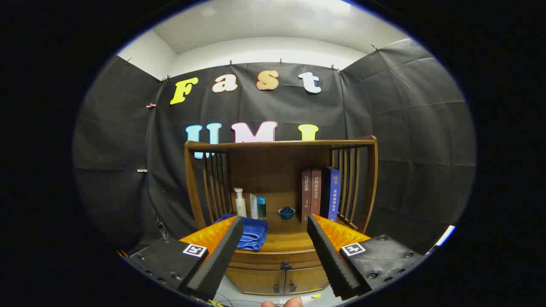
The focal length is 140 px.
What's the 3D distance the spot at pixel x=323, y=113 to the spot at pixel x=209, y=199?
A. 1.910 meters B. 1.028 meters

B. 1.028 meters

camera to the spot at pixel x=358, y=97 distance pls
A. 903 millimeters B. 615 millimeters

A. 903 millimeters

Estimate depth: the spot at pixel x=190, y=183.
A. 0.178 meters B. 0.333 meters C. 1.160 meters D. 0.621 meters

B. 0.333 meters

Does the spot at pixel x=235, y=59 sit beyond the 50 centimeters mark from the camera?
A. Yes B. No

A. Yes

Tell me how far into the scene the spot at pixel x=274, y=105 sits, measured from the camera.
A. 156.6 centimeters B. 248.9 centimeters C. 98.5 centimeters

C. 98.5 centimeters

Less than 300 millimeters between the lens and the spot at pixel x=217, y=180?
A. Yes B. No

B. No

